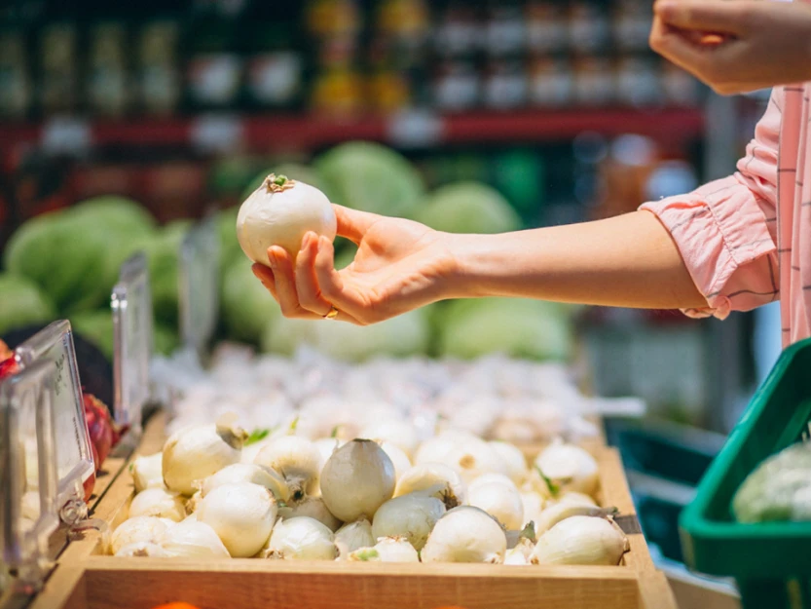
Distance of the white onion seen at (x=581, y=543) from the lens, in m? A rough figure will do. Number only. 1.3
